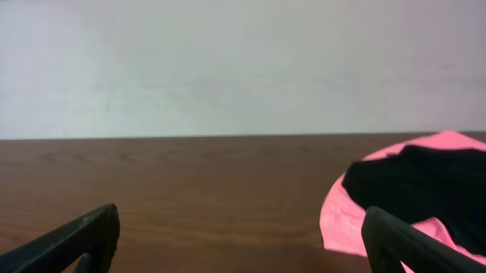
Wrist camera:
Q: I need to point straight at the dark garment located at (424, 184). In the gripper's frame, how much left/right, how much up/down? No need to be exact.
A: right by 29 cm, then down by 16 cm
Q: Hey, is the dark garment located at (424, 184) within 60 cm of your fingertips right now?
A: yes
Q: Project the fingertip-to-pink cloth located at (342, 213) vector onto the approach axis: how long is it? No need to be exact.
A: 21 cm
